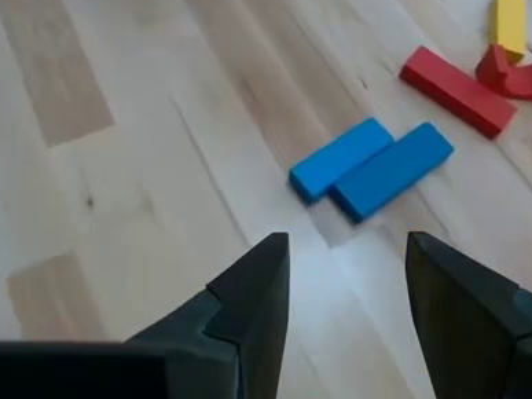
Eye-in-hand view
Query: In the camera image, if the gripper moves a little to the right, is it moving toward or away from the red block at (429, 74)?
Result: toward
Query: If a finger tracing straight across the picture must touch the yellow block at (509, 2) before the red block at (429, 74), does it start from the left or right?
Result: right
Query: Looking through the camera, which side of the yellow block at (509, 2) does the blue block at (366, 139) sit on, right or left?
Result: left
